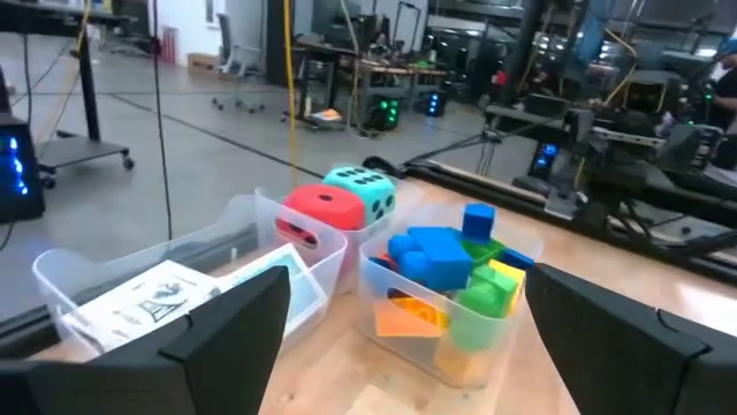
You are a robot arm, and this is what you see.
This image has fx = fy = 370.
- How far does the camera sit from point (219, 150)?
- Depth: 329.7 cm.
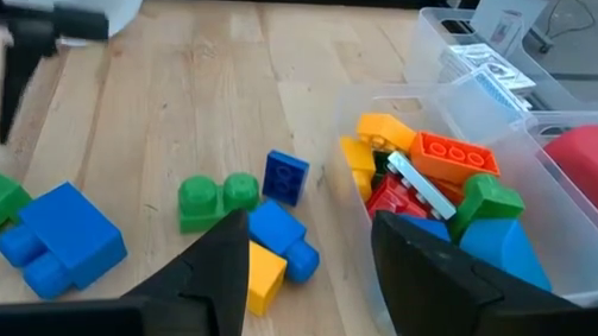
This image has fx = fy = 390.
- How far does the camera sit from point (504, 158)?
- Depth: 33.4 cm.
